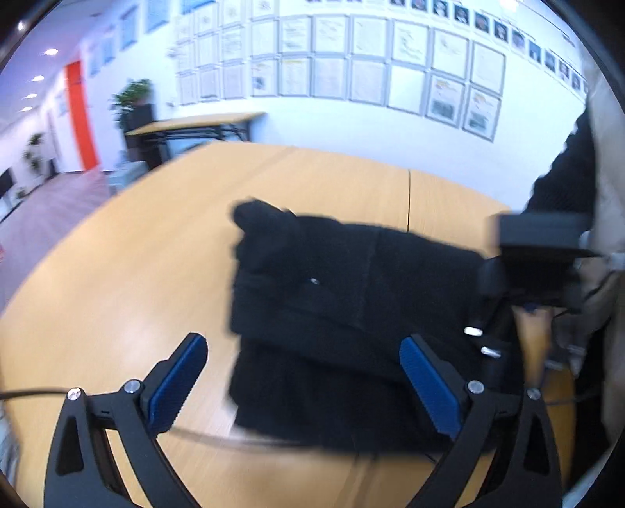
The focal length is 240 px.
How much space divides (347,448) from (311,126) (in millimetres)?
1644

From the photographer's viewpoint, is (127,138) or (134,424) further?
(127,138)

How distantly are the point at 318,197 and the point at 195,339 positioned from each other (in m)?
0.441

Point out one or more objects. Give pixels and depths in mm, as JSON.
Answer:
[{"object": "black fleece garment", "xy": [352, 313], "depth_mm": 200}, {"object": "wooden table", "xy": [117, 274], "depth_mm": 309}]

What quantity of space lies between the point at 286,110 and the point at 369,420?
170.7cm

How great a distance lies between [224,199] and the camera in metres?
0.474

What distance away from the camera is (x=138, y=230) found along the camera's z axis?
0.393 meters

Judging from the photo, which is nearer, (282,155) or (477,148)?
(282,155)

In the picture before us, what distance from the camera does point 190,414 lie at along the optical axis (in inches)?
7.24

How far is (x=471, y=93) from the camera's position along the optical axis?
83.5 cm

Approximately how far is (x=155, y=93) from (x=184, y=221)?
7.596ft

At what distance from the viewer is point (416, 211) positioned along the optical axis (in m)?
0.479

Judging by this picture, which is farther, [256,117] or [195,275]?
[256,117]

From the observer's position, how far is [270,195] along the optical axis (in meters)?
0.491

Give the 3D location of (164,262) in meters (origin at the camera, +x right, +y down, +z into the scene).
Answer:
(-0.219, -0.008, 0.331)

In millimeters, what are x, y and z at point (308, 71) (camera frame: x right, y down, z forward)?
(22, -1245, 1147)

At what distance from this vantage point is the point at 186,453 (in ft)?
0.504

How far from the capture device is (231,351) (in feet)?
0.790
